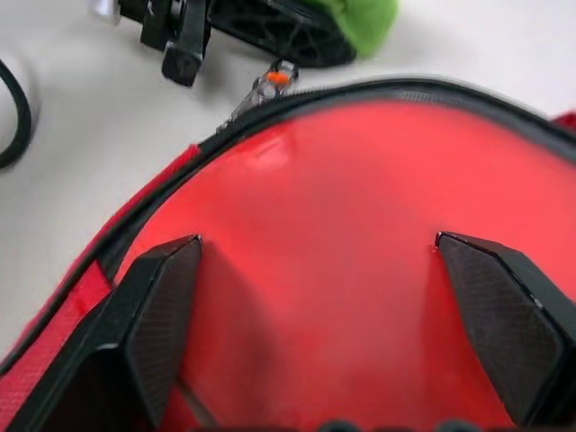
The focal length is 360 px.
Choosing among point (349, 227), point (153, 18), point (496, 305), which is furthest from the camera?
point (153, 18)

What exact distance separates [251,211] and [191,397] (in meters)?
0.052

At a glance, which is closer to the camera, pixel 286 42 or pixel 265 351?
pixel 265 351

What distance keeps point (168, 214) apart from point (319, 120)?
6.0 cm

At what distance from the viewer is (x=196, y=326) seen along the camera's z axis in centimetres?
9.3

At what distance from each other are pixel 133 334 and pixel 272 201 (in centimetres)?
5.9

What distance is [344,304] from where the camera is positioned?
0.313 feet

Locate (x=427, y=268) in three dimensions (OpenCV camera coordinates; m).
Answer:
(0.041, 0.015, 0.101)

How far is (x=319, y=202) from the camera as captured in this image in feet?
0.361

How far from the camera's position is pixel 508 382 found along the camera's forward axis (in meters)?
0.070

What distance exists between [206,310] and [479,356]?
0.067m

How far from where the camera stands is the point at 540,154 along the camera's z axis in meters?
0.125

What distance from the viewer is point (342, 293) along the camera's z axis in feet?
0.318

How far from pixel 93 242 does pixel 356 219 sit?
3.25 inches

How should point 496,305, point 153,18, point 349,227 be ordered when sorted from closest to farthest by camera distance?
point 496,305 < point 349,227 < point 153,18

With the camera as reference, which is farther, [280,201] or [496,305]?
[280,201]

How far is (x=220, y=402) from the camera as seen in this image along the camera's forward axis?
0.084 m

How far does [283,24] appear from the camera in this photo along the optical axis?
161 millimetres

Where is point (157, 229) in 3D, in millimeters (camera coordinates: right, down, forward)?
(-37, 4, 105)

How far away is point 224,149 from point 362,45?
103 mm

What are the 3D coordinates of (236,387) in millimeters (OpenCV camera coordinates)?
(-11, 42, 86)

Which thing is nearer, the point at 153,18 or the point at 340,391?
the point at 340,391

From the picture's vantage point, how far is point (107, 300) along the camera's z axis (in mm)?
66
